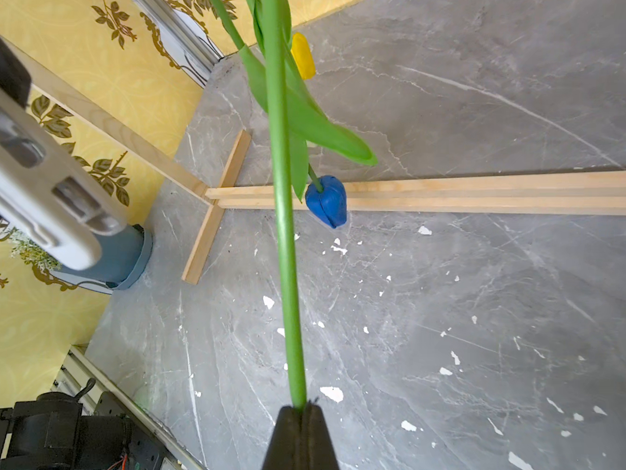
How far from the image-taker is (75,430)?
1.201ft

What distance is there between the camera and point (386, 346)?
0.310 meters

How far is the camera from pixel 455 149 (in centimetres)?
35.9

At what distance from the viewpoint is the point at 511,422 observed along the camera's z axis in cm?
24.3

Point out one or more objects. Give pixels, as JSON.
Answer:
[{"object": "yellow tulip", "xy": [304, 56]}, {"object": "blue tulip", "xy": [326, 199]}]

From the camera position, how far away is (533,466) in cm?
22.8

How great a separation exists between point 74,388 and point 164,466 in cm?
31.9

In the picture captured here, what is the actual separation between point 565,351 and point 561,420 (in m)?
0.045

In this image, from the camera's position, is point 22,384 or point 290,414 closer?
point 290,414

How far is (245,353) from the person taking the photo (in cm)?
39.3

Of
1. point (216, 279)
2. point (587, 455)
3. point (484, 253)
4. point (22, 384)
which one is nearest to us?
point (587, 455)

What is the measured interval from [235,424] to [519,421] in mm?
282

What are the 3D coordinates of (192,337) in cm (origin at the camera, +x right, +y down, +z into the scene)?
(-17.8, 14.1, 45.4)

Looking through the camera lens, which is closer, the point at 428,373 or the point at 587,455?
the point at 587,455

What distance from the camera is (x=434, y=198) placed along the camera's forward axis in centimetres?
31.7

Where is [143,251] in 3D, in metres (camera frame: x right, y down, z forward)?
(-0.332, 0.031, 0.600)

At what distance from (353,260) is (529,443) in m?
0.205

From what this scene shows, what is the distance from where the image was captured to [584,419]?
0.739ft
